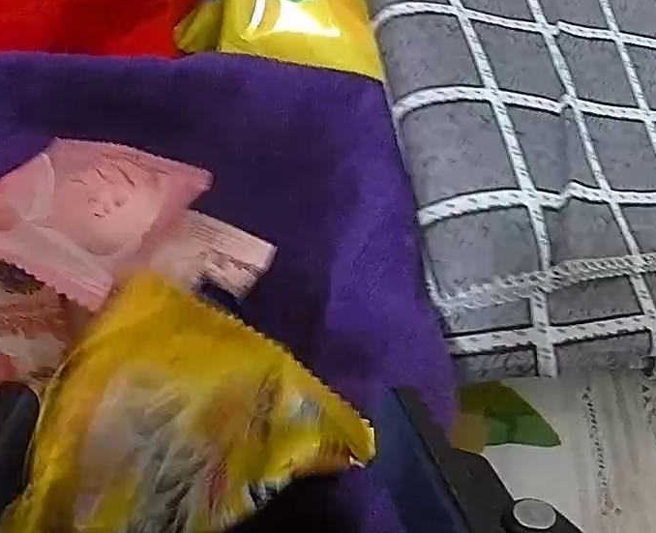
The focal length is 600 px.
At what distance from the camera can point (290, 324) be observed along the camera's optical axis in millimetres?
180

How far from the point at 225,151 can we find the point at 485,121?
93 mm

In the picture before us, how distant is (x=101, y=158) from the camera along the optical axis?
166mm

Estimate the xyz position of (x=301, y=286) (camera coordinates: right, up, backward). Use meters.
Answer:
(-0.008, -0.006, -0.186)

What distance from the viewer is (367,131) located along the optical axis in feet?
0.661

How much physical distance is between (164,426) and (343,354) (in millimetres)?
60

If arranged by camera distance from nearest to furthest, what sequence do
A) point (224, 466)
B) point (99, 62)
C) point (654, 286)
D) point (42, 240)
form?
point (224, 466) → point (42, 240) → point (654, 286) → point (99, 62)

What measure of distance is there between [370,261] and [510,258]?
0.142 ft

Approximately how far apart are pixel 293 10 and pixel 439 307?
133 mm

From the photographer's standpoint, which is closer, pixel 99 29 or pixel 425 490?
pixel 425 490

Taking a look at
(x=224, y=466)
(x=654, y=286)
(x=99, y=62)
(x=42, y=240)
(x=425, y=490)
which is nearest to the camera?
(x=425, y=490)

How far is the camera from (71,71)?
20.7 centimetres

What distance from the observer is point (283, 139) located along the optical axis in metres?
0.209

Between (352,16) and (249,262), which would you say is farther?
(352,16)

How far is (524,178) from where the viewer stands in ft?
0.611

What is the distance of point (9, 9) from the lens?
0.639 feet

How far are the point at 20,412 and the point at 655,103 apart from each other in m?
0.256

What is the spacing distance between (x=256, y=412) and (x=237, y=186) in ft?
0.356

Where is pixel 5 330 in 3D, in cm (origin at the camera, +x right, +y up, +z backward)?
(-8.4, -1.8, -14.0)

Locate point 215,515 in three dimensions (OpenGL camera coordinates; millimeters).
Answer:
(-20, -48, -107)

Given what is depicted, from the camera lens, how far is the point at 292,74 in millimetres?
214

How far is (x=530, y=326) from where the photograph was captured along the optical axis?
0.554ft
